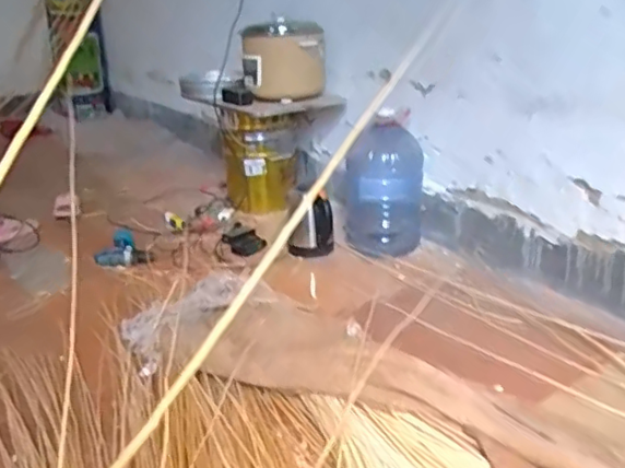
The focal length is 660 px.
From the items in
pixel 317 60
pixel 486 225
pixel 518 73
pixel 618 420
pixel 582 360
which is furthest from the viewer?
pixel 317 60

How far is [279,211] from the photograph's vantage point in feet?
7.338

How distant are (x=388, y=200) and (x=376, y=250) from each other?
15.3 cm

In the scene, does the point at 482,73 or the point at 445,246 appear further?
the point at 445,246

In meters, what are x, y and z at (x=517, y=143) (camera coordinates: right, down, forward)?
(0.515, -0.227, 1.650)

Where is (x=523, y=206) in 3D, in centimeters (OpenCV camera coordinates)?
(54.1, -7.1, 167.9)

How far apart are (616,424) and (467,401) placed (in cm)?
30.6

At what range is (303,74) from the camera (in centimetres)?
204.3

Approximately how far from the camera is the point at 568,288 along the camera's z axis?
161.6 cm

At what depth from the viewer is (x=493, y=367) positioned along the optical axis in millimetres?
1388

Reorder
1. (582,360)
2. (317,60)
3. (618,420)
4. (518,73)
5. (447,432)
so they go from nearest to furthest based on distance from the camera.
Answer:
(447,432) → (618,420) → (582,360) → (518,73) → (317,60)

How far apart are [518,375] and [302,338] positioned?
0.458m

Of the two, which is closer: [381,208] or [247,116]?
[381,208]

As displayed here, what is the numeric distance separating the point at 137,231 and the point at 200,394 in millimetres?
994

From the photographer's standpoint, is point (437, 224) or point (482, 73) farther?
point (437, 224)

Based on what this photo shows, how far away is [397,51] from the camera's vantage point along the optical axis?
203.3 cm

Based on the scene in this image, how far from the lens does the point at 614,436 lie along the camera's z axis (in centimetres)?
117.4

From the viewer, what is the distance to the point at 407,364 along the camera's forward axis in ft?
4.103

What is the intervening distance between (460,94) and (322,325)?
0.798 m

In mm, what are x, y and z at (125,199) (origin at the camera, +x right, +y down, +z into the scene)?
(-652, -120, 2282)

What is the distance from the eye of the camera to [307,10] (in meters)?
2.178

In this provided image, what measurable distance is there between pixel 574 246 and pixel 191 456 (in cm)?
101.1

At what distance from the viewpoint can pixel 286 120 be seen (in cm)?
219.0
